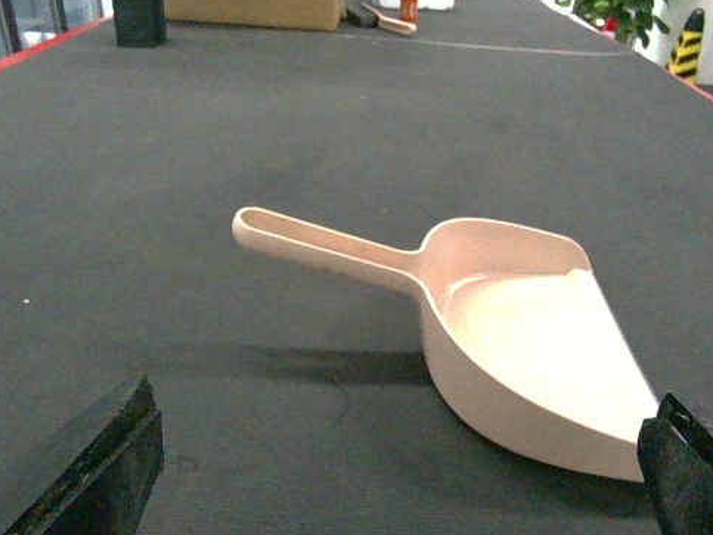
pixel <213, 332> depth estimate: 43.3cm
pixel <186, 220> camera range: 58.0cm
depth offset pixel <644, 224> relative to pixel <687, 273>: 9.0cm
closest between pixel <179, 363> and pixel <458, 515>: pixel <458, 515>
